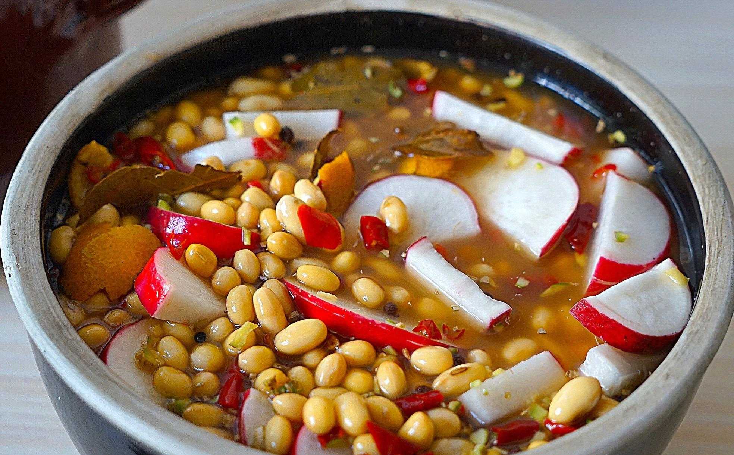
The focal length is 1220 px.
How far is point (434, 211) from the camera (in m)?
0.319
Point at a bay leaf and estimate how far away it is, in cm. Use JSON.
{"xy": [151, 186], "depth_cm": 31.7}
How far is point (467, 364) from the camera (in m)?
0.282
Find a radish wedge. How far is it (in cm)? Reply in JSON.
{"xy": [356, 319], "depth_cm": 28.8}
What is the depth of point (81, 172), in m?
0.318
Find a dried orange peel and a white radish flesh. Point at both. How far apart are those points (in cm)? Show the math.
Dried orange peel: pixel (106, 260), depth ≈ 29.5 cm
White radish flesh: pixel (500, 128), depth ≈ 34.5 cm
Difference in the image plane ≈ 10.7 cm
Depth difference = 34.5 − 29.5 = 5.0 cm
Total distance = √(difference in the image plane² + depth difference²) = √(10.7² + 5.0²) = 11.8 cm
